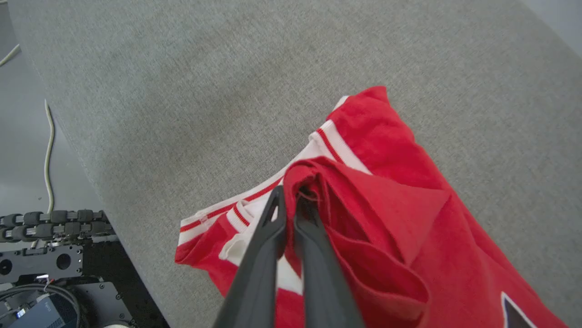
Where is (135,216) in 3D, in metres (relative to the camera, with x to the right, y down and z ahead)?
(-0.116, 0.040, 0.165)

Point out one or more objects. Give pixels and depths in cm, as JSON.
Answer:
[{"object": "red jersey", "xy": [400, 151], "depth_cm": 15.2}]

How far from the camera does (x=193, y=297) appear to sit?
15.4 cm

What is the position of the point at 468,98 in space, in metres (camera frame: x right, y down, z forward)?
(0.139, -0.051, 0.170)

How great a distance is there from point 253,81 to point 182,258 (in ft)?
0.447

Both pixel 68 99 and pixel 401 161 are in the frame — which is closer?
pixel 401 161

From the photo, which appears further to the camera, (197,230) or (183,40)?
(183,40)

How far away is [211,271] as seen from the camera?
15.1 cm

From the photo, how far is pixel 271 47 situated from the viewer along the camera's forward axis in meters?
0.177

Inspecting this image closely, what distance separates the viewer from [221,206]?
158 millimetres

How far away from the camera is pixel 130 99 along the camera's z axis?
0.177 metres

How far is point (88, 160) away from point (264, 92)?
0.153 m

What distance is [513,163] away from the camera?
0.159 m

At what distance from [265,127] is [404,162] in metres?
0.102

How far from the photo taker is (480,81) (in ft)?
0.578

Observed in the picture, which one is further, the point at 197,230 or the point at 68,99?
the point at 68,99

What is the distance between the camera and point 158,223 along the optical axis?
0.528ft

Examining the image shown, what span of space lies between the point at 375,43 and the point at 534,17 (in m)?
0.189
